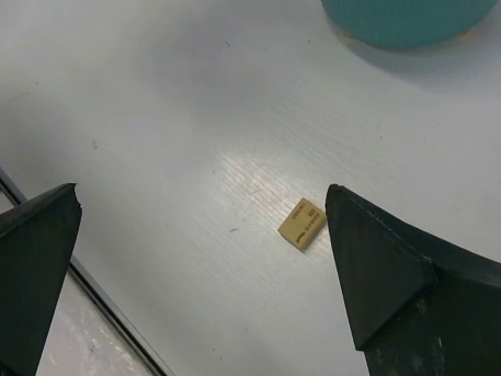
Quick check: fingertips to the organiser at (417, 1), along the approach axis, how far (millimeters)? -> 168 mm
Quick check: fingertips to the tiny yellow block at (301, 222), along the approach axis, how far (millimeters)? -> 76 mm
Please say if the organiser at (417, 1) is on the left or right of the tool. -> Right
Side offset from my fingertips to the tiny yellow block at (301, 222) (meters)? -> Right by 0.067 m
